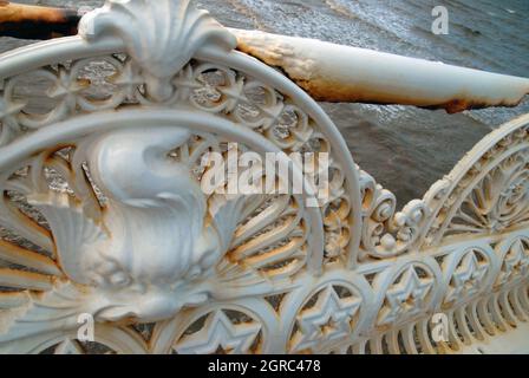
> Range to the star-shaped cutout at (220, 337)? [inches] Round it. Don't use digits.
Thirty-three inches
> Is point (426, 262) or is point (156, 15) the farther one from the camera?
Point (426, 262)
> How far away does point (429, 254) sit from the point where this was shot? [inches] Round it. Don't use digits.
Thirty-nine inches
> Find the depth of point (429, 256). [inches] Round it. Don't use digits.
Thirty-nine inches
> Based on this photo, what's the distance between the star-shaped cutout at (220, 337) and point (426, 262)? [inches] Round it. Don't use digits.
Twelve inches
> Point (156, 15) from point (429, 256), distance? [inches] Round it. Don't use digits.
Twenty inches
